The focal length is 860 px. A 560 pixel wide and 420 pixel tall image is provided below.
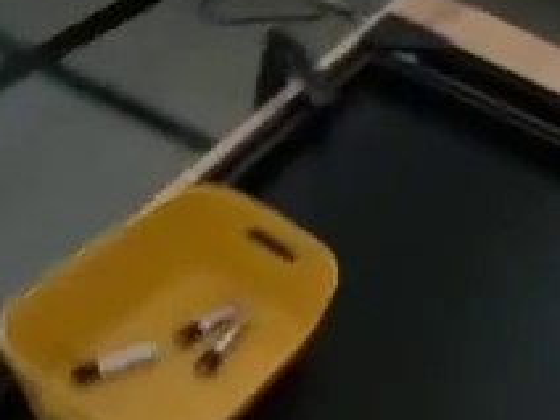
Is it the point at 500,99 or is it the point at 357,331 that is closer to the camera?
the point at 357,331

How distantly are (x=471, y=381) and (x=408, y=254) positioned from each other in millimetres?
107

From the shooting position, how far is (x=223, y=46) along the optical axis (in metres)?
2.275

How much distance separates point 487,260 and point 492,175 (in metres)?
0.097

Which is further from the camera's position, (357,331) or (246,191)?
(246,191)

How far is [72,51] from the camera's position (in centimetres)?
216.2

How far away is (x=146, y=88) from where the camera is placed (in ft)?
6.859

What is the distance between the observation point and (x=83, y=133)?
194.0 cm

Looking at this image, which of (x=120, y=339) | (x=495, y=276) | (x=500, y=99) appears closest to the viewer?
(x=120, y=339)

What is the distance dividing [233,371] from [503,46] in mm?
452

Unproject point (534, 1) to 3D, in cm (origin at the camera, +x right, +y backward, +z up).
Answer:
(81.9, -274.0, 67.4)

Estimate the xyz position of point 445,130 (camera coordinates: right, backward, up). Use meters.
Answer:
(0.130, -0.675, 0.063)

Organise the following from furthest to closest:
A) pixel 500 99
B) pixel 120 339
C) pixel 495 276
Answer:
pixel 500 99, pixel 495 276, pixel 120 339

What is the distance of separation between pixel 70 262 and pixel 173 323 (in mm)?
71

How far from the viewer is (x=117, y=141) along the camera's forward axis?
6.338 ft

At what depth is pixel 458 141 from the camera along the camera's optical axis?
668mm

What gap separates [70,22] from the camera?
7.374ft

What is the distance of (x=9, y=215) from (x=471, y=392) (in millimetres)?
1377

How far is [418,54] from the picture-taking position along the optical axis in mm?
722

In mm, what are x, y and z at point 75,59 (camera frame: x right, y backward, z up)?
(-443, -2137, 331)

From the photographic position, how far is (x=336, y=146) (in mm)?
641

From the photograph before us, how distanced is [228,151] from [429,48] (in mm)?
233

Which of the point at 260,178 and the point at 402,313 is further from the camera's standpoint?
the point at 260,178
